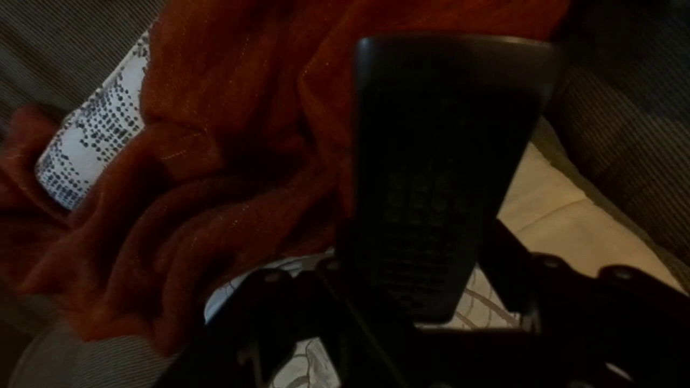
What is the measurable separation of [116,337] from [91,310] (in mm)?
145

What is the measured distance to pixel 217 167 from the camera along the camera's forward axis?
0.38m

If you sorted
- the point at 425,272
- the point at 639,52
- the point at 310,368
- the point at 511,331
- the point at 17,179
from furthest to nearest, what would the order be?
the point at 17,179, the point at 639,52, the point at 310,368, the point at 425,272, the point at 511,331

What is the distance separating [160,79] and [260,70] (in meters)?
0.09

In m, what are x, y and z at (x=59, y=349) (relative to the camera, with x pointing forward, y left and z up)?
(0.690, 0.502, -0.266)

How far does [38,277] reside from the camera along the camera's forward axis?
531 mm

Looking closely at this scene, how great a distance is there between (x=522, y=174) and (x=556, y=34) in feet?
0.96

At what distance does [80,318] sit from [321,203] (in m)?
0.49

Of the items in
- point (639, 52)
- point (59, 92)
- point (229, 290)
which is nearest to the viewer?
point (229, 290)

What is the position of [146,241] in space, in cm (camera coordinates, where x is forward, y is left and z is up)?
(42.2, 21.4, -4.7)

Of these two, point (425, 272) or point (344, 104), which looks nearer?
point (425, 272)

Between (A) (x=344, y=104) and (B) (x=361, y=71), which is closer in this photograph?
(B) (x=361, y=71)

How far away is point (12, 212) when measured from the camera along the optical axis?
1.820ft

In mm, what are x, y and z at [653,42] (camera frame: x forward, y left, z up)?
(442, -341, 173)

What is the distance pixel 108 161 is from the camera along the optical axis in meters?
0.45

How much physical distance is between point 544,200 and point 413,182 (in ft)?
0.80

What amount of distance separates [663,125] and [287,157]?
0.41 metres

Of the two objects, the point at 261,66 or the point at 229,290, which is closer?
the point at 261,66

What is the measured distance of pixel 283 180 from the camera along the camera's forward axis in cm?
39.9

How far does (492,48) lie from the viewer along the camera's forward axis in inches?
3.68

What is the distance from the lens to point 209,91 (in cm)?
34.6

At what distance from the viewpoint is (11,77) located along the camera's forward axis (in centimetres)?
55.1

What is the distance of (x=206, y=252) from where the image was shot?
0.39 meters
